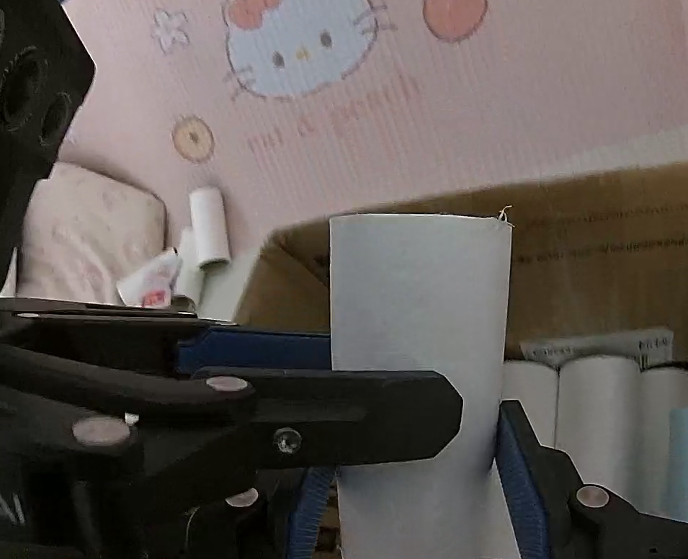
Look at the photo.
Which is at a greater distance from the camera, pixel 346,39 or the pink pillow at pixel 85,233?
The pink pillow at pixel 85,233
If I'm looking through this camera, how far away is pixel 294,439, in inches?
2.8 in
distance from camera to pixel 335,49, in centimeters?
41.6 cm
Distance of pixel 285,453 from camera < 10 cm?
Yes
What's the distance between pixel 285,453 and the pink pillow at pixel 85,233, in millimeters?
664 mm
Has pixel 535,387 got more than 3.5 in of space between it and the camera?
Yes
